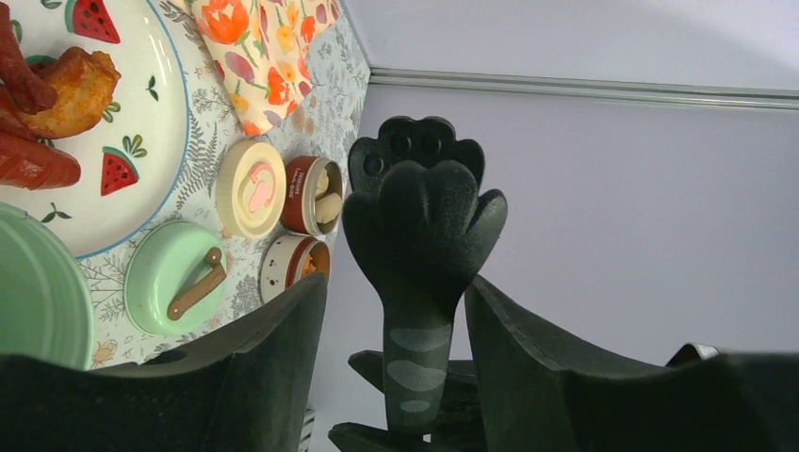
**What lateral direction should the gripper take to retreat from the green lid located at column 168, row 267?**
Right.

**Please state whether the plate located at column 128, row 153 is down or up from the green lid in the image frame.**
Up.

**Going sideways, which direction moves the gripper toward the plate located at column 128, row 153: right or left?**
Left.

